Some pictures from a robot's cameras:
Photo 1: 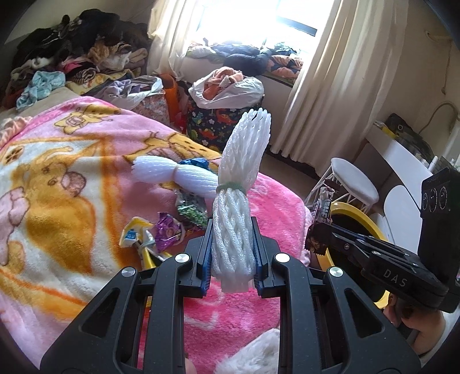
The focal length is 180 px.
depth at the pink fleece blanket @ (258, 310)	170 mm
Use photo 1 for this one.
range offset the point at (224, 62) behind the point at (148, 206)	1030 mm
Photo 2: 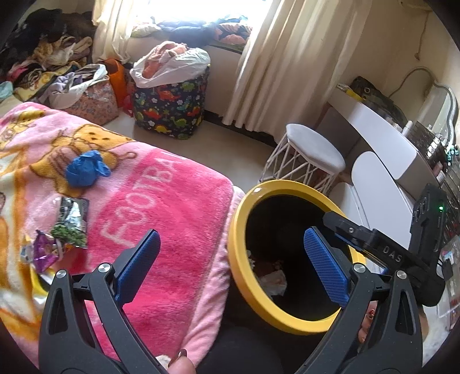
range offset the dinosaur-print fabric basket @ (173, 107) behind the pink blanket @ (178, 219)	730 mm
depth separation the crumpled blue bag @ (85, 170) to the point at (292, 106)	935 mm
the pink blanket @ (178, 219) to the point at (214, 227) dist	52 mm
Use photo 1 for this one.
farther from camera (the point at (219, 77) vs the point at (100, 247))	The point at (219, 77)
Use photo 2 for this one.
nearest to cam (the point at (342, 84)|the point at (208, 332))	The point at (208, 332)
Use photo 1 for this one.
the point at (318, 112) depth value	1092 mm
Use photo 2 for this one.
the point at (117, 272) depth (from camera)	63 mm
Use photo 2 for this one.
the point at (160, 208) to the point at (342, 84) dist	1393 mm
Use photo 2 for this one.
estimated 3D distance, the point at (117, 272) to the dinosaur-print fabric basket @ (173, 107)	1066 mm
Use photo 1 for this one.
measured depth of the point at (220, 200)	108 mm
